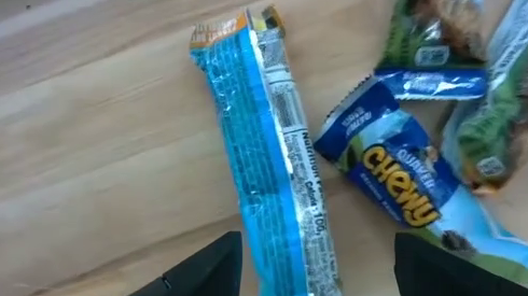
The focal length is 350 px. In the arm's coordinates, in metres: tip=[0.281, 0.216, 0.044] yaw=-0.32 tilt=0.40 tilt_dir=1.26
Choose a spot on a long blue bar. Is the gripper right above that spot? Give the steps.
Long blue bar: pixel (275, 231)
Spot straight below the gripper: (314, 241)
Offset right in the picture ≈ -0.015 m
Offset up in the picture ≈ 0.004 m
Picture right, in the arm's axes = (cos(yaw), sin(yaw)) = (cos(-0.32), sin(-0.32)) = (0.949, -0.315)
Picture up, in the arm's axes = (-sin(yaw), cos(yaw)) = (0.315, 0.949)
Move = offset right × picture right + offset up × picture up = -0.015 × (0.949, -0.315) + 0.004 × (0.315, 0.949) = (-0.013, 0.009) m
Goal = tip + move = (0.281, 0.216) + (-0.013, 0.009) = (0.268, 0.225) m
Distance to move = √((-0.013)² + 0.009²) = 0.016 m
Lined up (within 0.02 m)? 0.016 < 0.02, so yes
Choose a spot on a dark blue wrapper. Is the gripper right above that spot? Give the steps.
Dark blue wrapper: pixel (397, 166)
Spot straight below the gripper: (314, 241)
Offset right in the picture ≈ 0.028 m
Offset up in the picture ≈ 0.026 m
Picture right, in the arm's axes = (cos(yaw), sin(yaw)) = (cos(-0.32), sin(-0.32)) = (0.949, -0.315)
Picture up, in the arm's axes = (-sin(yaw), cos(yaw)) = (0.315, 0.949)
Move = offset right × picture right + offset up × picture up = 0.028 × (0.949, -0.315) + 0.026 × (0.315, 0.949) = (0.035, 0.016) m
Goal = tip + move = (0.281, 0.216) + (0.035, 0.016) = (0.316, 0.232) m
Distance to move = √(0.035² + 0.016²) = 0.038 m
Lined up (within 0.02 m)? 0.038 ≥ 0.02, so no
